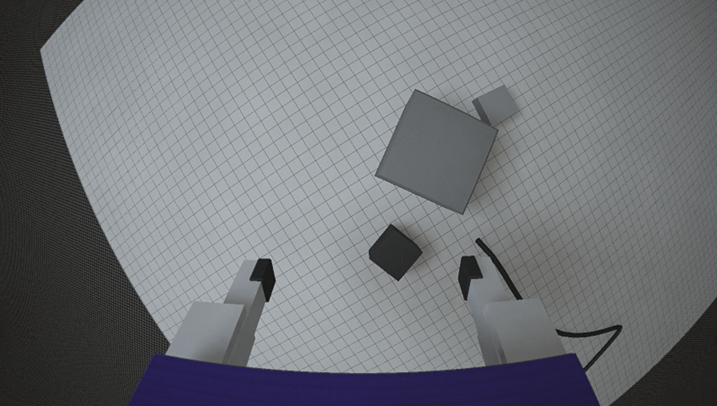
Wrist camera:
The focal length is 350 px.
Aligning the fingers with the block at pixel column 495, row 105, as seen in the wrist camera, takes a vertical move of 56 millimetres up.
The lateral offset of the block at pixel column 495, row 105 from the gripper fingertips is 101 millimetres right.
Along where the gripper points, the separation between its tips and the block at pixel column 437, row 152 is 74 millimetres.
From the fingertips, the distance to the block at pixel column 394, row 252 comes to 89 millimetres.
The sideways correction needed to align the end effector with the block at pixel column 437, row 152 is 44 millimetres right.
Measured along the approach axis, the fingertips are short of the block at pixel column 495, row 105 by 133 millimetres.
